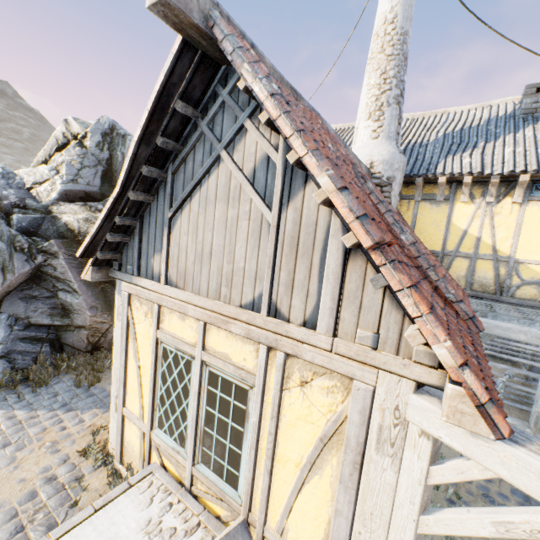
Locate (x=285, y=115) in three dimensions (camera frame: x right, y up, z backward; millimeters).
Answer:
(112, 1108, -1933)

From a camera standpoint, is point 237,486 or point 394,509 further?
point 237,486

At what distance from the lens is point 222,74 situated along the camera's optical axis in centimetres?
276

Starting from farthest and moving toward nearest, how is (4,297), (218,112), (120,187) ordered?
(4,297) > (120,187) > (218,112)

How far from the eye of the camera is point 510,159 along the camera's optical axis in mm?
6133

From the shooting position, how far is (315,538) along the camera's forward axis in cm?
236

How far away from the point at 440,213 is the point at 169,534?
8230mm

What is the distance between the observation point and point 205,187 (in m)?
3.01

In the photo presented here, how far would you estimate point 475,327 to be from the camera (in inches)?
129

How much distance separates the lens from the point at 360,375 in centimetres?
204

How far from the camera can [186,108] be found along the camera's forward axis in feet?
9.20

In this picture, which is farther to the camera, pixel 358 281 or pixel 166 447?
pixel 166 447

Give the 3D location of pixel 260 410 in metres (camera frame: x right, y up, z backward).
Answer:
(-0.09, -1.36, -2.61)

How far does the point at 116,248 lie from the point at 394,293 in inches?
150

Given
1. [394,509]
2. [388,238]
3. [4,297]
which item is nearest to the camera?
[388,238]

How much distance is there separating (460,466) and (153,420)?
3527 millimetres

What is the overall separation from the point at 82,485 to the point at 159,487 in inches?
64.8

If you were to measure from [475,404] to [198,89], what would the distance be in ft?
11.5

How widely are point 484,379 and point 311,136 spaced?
2.11 metres

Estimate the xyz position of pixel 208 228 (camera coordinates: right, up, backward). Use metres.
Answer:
(-0.68, 0.46, -3.00)

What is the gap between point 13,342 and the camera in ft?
21.4

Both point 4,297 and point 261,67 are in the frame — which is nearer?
point 261,67

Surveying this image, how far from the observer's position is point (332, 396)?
223 centimetres
